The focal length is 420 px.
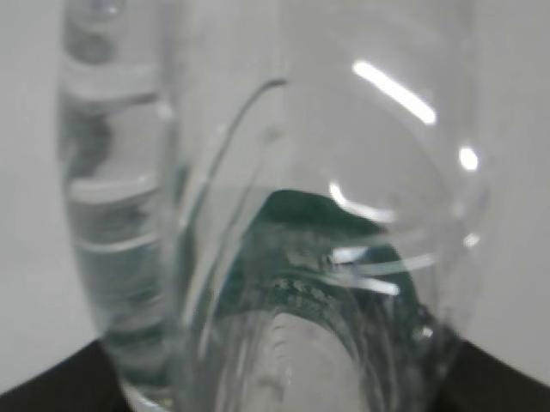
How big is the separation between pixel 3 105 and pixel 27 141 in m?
0.038

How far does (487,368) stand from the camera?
70 mm

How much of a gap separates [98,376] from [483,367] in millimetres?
62

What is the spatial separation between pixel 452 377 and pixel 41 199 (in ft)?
1.064

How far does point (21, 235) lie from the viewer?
0.318m

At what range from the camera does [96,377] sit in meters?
0.068

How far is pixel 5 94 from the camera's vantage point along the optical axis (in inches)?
13.08

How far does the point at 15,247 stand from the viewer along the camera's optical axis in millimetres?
317

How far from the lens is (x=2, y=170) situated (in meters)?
0.324

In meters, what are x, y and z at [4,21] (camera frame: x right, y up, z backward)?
(-0.217, 0.134, -0.338)

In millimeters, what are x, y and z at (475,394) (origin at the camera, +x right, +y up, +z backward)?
(29, -30, -61)

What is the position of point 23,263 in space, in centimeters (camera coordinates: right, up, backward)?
(-18.8, -5.5, -31.6)

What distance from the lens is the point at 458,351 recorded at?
7.7cm

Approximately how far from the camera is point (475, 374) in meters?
0.067

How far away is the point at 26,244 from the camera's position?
31.8 cm
